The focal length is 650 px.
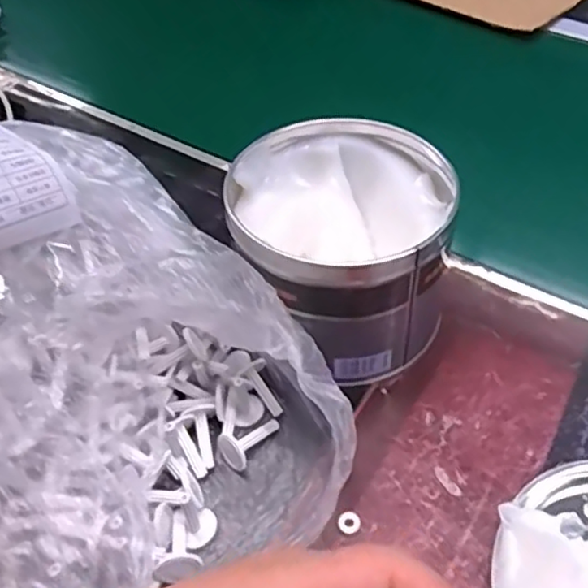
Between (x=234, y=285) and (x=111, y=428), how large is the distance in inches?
3.73

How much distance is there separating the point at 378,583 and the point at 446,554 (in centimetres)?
12.0

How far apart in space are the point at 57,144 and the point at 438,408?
0.27 metres

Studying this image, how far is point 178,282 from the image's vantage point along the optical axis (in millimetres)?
311

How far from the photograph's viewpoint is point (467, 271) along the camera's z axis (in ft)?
1.46

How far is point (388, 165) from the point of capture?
393 mm

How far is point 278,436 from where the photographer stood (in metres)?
0.36

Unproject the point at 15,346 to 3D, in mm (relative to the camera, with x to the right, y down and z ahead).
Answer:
(-131, 24, 322)

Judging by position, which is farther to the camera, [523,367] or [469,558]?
[523,367]

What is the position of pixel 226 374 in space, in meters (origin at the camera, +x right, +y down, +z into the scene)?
(-0.037, 0.044, 0.365)

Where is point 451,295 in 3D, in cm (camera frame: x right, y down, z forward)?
(10.5, 0.1, 42.4)

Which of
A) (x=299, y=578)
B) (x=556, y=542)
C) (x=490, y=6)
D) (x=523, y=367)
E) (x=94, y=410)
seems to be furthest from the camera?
(x=490, y=6)

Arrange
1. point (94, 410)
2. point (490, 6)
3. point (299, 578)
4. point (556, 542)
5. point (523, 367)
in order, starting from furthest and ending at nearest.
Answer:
point (490, 6), point (523, 367), point (94, 410), point (556, 542), point (299, 578)

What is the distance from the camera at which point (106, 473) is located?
0.32 m

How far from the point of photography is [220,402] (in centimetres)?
36.7

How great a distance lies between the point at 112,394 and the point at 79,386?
0.90 inches

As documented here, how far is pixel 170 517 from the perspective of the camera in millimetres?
329

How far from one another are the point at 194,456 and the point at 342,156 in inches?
7.66

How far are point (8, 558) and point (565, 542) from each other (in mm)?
242

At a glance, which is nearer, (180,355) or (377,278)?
(377,278)

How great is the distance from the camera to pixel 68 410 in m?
0.33

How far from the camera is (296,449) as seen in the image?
0.36m
